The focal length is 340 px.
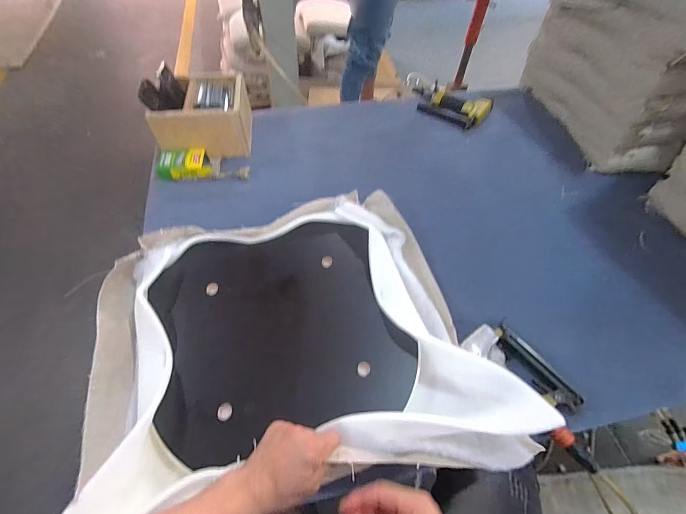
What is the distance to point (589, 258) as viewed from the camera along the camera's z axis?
78.2 centimetres

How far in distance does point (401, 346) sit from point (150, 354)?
40.8 cm

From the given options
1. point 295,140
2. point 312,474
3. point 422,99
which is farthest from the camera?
point 422,99

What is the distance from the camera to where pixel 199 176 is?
867 millimetres

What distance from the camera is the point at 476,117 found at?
3.327 ft

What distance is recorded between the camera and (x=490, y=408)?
1.661 ft

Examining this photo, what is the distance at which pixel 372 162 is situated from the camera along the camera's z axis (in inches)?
37.66

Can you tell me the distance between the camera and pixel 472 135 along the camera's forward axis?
995 mm

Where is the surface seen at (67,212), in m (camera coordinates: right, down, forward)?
(-1.419, -0.228, 1.759)

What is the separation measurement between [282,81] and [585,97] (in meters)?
1.014

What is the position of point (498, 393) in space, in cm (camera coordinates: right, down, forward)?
(22.9, 20.1, 50.4)

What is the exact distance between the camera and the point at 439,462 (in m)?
0.445

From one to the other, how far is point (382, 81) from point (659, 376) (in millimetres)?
2342

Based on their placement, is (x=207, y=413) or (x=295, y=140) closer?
(x=207, y=413)

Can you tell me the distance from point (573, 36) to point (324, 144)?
74.5 centimetres

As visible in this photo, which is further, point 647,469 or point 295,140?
point 647,469

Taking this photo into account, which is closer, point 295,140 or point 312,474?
point 312,474

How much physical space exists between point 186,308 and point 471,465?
504 millimetres

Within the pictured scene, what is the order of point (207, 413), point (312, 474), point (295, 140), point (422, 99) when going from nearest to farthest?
point (312, 474)
point (207, 413)
point (295, 140)
point (422, 99)

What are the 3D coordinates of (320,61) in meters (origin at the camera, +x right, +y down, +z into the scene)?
(-0.140, -1.214, 2.118)

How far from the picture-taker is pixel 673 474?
1.141 metres

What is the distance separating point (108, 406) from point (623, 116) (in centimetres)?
123.9

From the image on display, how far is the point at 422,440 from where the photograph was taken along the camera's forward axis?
464 millimetres
